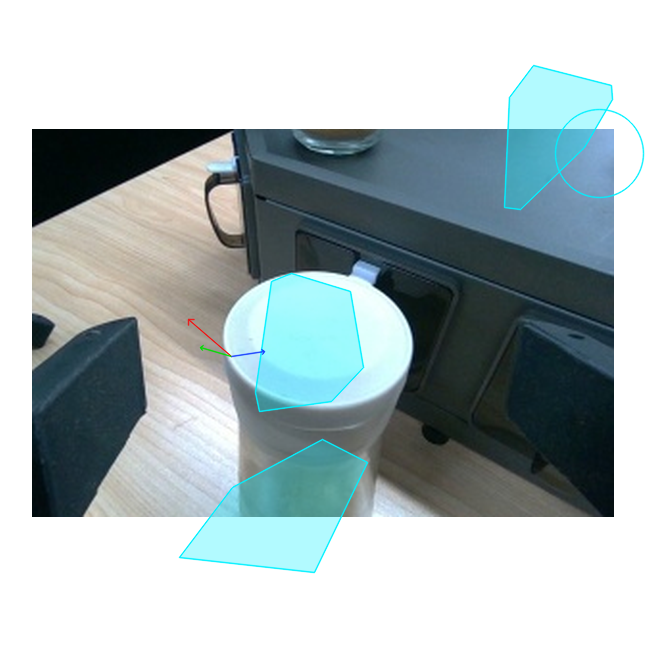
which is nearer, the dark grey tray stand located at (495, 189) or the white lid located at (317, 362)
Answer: The white lid
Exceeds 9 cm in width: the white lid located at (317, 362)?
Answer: No
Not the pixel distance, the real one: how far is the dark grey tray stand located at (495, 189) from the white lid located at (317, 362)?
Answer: Approx. 15.1 cm
